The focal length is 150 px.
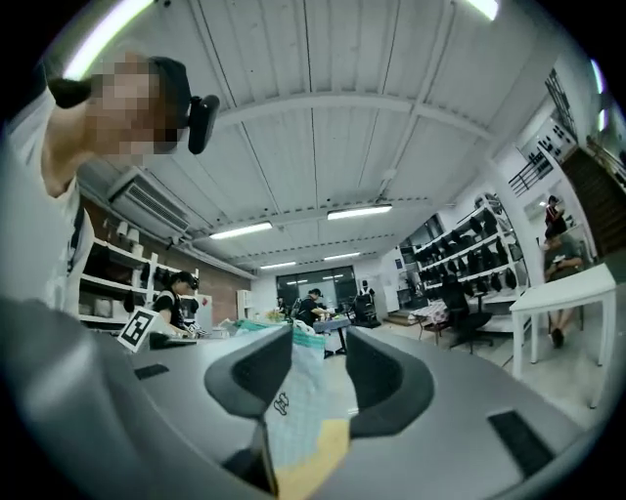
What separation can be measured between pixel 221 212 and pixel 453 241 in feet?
14.09

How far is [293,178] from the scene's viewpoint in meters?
2.07

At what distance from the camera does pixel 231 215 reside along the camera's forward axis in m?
2.61

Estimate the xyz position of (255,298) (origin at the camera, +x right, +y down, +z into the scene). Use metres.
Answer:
(-2.099, 1.536, 4.813)

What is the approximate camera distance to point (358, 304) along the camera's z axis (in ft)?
12.32

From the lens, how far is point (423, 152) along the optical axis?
5.629 ft

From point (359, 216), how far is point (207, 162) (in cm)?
306.1

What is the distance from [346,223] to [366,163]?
1.75 meters

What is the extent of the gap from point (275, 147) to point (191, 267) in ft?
11.46

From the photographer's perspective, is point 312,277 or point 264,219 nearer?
point 264,219

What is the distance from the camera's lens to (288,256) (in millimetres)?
4798

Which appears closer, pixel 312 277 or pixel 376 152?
pixel 376 152

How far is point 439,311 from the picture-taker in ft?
5.86

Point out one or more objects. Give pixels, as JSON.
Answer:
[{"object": "pouch", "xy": [298, 391]}]

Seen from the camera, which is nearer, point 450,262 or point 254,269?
point 450,262

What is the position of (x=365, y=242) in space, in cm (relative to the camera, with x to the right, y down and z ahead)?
(165.7, -39.3, 481.9)

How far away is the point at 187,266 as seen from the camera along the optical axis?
2.96 m

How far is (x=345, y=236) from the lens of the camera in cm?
435.6
